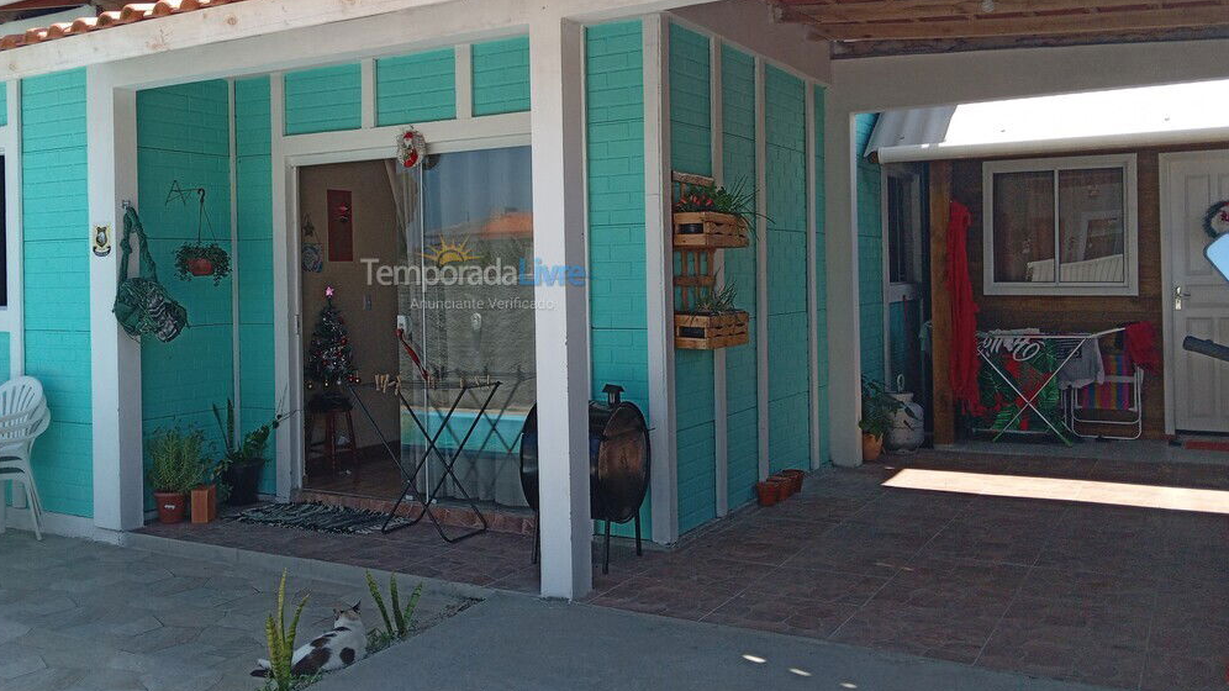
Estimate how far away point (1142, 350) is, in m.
8.383
